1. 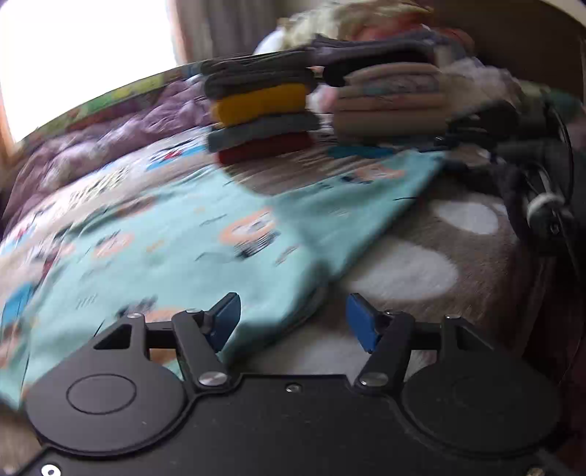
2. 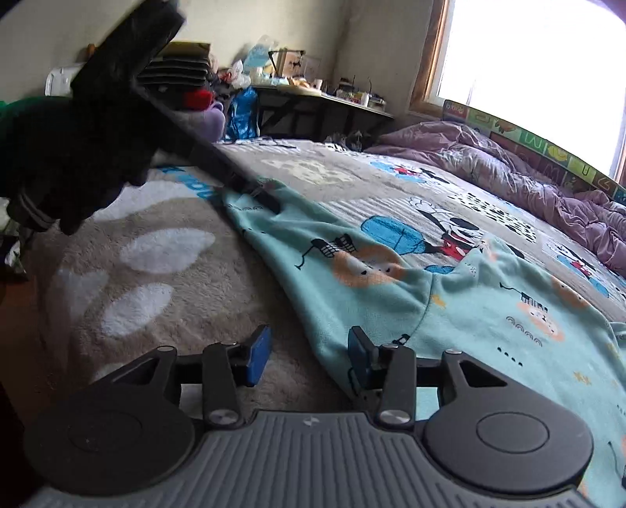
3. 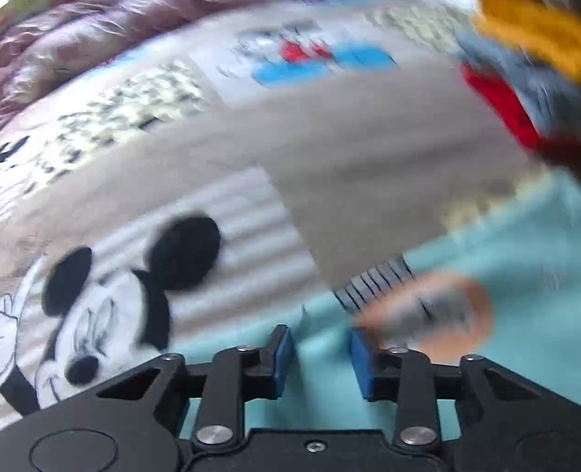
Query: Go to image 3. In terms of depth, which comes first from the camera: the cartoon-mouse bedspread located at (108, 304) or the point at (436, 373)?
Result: The point at (436, 373)
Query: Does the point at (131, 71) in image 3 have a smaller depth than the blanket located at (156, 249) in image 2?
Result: No
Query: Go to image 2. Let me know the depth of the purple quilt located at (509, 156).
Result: 122 cm
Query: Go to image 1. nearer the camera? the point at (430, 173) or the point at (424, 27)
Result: The point at (430, 173)
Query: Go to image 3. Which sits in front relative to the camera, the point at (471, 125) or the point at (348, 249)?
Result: The point at (348, 249)
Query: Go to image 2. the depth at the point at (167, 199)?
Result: 29 cm
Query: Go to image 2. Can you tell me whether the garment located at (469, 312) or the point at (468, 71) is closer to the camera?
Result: The garment located at (469, 312)
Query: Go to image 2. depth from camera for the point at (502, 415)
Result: 5 cm
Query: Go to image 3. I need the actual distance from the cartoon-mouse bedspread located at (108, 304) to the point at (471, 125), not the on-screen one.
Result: 31 cm
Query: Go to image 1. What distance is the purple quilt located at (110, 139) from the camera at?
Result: 112 cm
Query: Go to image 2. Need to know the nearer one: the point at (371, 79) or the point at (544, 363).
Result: The point at (544, 363)
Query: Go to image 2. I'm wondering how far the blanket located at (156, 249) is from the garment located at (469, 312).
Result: 26 cm
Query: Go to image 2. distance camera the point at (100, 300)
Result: 15 cm
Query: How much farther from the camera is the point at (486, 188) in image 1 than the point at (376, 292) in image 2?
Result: 6 cm
